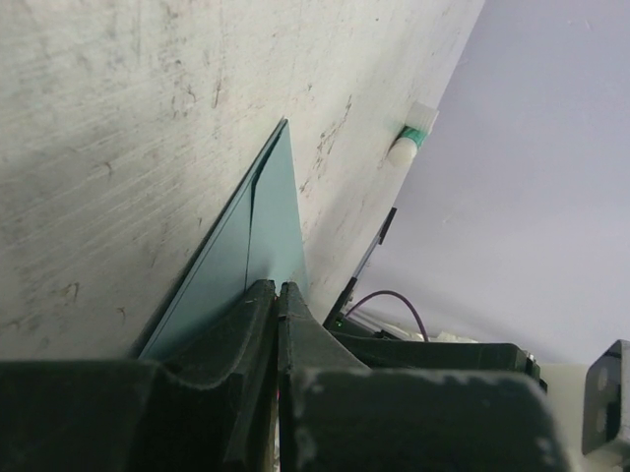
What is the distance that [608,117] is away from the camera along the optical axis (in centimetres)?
61.4

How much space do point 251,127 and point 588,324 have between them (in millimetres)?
913

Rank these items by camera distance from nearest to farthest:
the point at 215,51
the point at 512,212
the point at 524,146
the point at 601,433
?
1. the point at 215,51
2. the point at 601,433
3. the point at 524,146
4. the point at 512,212

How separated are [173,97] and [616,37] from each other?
685mm

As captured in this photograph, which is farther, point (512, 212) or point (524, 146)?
point (512, 212)

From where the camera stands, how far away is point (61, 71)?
0.041 metres

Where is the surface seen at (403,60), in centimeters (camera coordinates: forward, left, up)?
(20.9, -4.2, 8.5)

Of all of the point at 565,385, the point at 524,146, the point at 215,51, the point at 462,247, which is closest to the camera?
the point at 215,51

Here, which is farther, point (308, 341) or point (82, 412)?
point (308, 341)

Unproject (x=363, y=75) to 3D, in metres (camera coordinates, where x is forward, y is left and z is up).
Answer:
(0.152, -0.017, 0.057)

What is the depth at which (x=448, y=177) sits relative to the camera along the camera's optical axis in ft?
2.449

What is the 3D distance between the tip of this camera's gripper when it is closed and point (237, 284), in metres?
0.027

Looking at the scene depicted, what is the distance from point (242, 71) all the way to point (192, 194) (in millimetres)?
24

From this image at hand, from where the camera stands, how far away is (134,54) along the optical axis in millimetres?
49

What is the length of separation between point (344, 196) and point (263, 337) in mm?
143

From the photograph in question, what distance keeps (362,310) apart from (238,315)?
870mm

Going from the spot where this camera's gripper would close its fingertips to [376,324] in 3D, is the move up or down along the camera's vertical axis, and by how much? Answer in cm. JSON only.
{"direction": "down", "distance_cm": 17.5}

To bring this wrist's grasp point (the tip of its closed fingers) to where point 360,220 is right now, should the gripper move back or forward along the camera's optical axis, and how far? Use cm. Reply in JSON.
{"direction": "forward", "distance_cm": 22.5}

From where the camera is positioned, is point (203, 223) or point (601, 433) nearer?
point (203, 223)

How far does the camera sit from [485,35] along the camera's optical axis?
60.9 centimetres

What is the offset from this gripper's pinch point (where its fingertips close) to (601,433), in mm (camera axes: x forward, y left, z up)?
(20, -125, -58)

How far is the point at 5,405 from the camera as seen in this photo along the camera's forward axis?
0.099 ft

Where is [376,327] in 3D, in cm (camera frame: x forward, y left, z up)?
(93.4, -13.3, -20.1)

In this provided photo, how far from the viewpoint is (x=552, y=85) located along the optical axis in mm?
615

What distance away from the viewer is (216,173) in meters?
0.082

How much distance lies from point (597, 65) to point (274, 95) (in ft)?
2.153

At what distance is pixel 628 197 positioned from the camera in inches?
26.13
